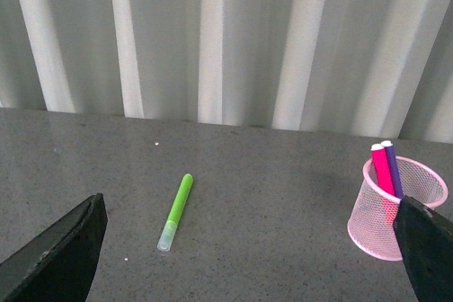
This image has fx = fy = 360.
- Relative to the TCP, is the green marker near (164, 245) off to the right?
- nope
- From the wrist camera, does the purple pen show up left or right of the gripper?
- Right for the purple pen.
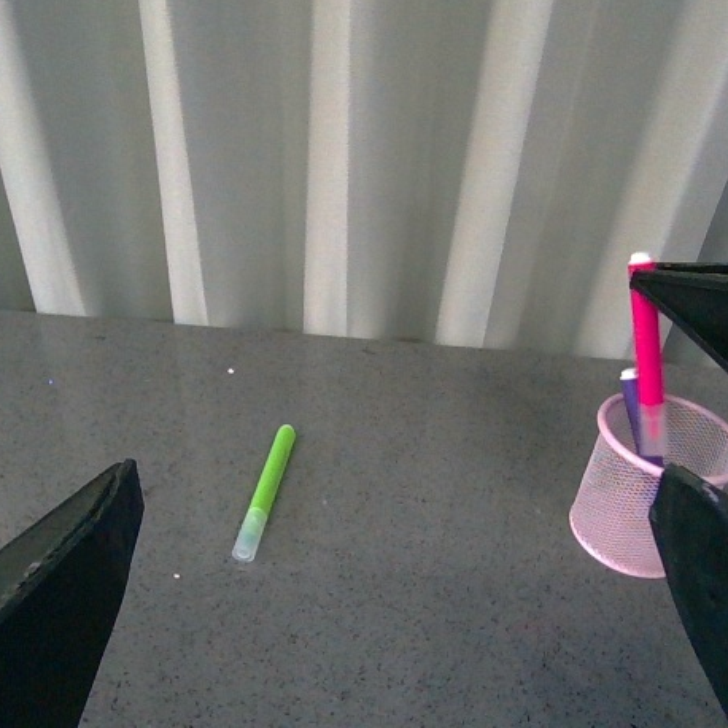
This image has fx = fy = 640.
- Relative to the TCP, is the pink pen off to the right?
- yep
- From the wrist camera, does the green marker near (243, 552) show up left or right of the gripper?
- Left for the green marker.
